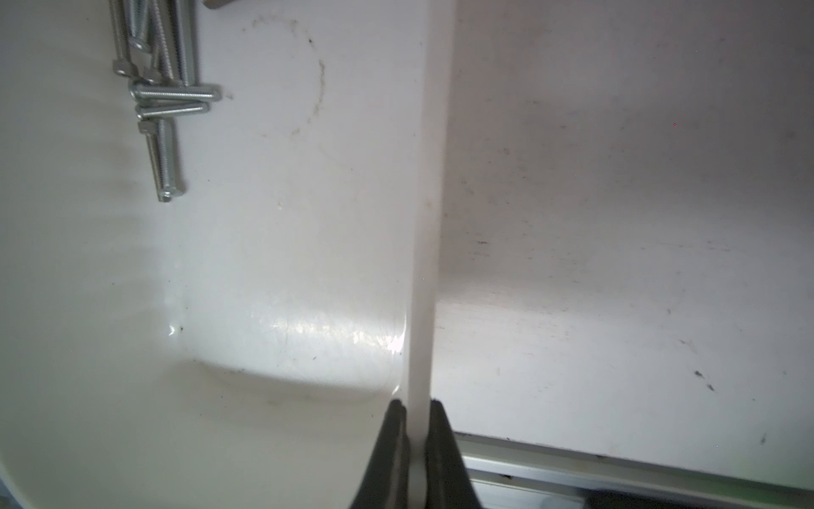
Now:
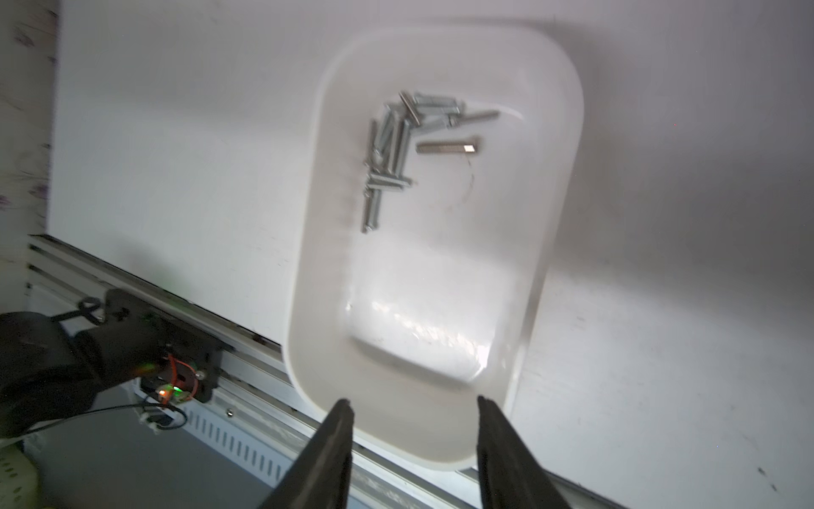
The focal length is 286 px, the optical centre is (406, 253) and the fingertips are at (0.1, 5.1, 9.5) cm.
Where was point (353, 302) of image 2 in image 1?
[180, 321]
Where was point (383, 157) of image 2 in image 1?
[153, 52]
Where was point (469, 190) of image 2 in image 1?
[321, 91]
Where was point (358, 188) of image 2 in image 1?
[128, 124]
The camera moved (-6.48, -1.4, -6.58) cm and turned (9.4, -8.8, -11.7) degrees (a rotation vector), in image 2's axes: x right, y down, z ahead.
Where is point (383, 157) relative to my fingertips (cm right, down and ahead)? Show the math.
Match in image 1: (153, 52)
Lens distortion: small
Corrected for the turn = (153, 52) rotated by (-9.4, 8.8, 11.7) degrees = (273, 97)
Shift in x = 273 - 383 = -110 px
Pixels from centre = 273 - 406 = -133 px
Depth = (focal length * move right - pixels from centre * move ahead) / shift = (286 * (-6.48) - (-133) * (-6.58)) / (-110) = (-1853.28 - 875.14) / (-110) = -2728.42 / (-110) = 24.8 cm
Right of the camera ≈ -2.0 cm
Down from the camera ≈ -7.8 cm
Offset = (right, down, depth) - fingertips = (-2.0, -7.8, 24.8) - (0.1, 5.1, 9.5) = (-2.1, -12.9, 15.3) cm
Between the fingers? no
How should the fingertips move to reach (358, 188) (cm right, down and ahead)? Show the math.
Match in image 1: (128, 124)
Lens distortion: small
Corrected for the turn = (128, 124) rotated by (-9.4, 8.8, 11.7) degrees = (237, 148)
Shift in x = 237 - 358 = -121 px
Pixels from centre = 237 - 406 = -169 px
Depth = (focal length * move right - pixels from centre * move ahead) / shift = (286 * (-6.48) - (-169) * (-6.58)) / (-121) = (-1853.28 - 1112.02) / (-121) = -2965.3 / (-121) = 24.5 cm
Right of the camera ≈ -4.2 cm
Down from the camera ≈ -5.2 cm
Offset = (right, down, depth) - fingertips = (-4.2, -5.2, 24.5) - (0.1, 5.1, 9.5) = (-4.3, -10.3, 15.0) cm
Between the fingers? no
